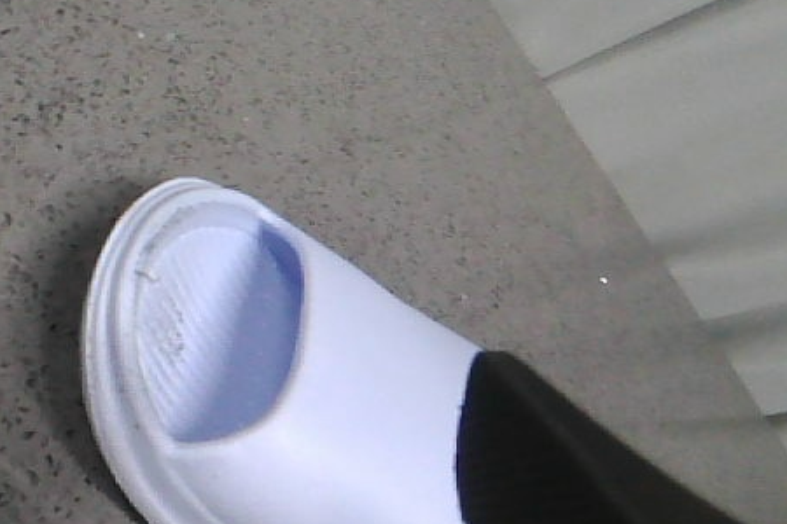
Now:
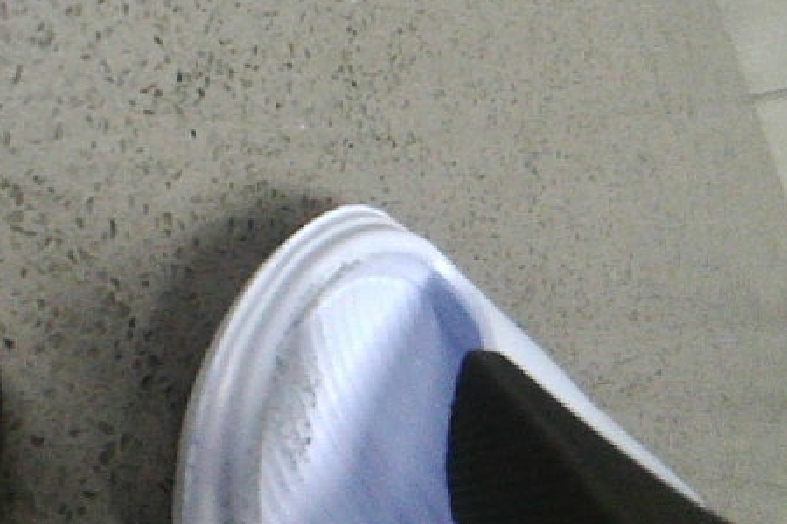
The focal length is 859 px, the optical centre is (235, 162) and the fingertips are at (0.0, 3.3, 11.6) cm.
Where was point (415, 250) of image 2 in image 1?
[238, 202]
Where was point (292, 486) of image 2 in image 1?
[172, 377]
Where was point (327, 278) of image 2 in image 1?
[168, 222]
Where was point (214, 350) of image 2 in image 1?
[91, 284]
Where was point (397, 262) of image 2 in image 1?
[226, 212]
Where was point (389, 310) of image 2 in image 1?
[230, 252]
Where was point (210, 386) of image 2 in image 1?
[93, 300]
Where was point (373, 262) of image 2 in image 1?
[204, 210]
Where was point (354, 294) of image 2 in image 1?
[198, 239]
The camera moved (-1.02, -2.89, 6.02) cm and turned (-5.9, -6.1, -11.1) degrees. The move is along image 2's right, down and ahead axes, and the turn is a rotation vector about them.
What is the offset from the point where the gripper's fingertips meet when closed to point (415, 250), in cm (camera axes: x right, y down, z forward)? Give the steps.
Same point in image 1: (238, 202)
Lens distortion: small
With the camera's turn undone = (238, 202) rotated by (5.9, 6.1, 11.1) degrees = (330, 123)
Shift in y = 123 - 250 = -127 px
Pixels from centre = 123 - 162 = -39 px
Depth = (focal length * move down - pixels from centre * move ahead) / shift = (859 * (-2.89) - (-39) * 6.02) / (-127) = (-2482.51 - (-234.78)) / (-127) = -2247.73 / (-127) = 17.7 cm
Right of the camera = (x - centre x) * depth / focal length = (415 - 235) * 17.7 / 859 = 3.7 cm
Down from the camera = (y - centre y) * depth / focal length = (250 - 162) * 17.7 / 859 = 1.8 cm
From the fingertips = (right, down, depth) - fingertips = (3.7, 1.8, 17.7) - (0.0, 3.3, 11.6) = (3.7, -1.5, 6.1) cm
If I closed now, would that point be between the fingertips? no
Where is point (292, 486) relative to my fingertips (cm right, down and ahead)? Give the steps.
Same point in image 1: (172, 377)
Lens distortion: small
With the camera's turn undone = (172, 377) rotated by (5.9, 6.1, 11.1) degrees = (233, 278)
Shift in y = 278 - 486 = -208 px
Pixels from centre = 278 - 162 = 116 px
Depth = (focal length * move down - pixels from centre * move ahead) / shift = (859 * (-2.89) - 116 * 6.02) / (-208) = (-2482.51 - 698.32) / (-208) = -3180.83 / (-208) = 15.3 cm
Right of the camera = (x - centre x) * depth / focal length = (292 - 235) * 15.3 / 859 = 1.0 cm
Down from the camera = (y - centre y) * depth / focal length = (486 - 162) * 15.3 / 859 = 5.8 cm
From the fingertips = (right, down, depth) - fingertips = (1.0, 5.8, 15.3) - (0.0, 3.3, 11.6) = (1.0, 2.5, 3.7) cm
If I closed now, would that point be between the fingertips? no
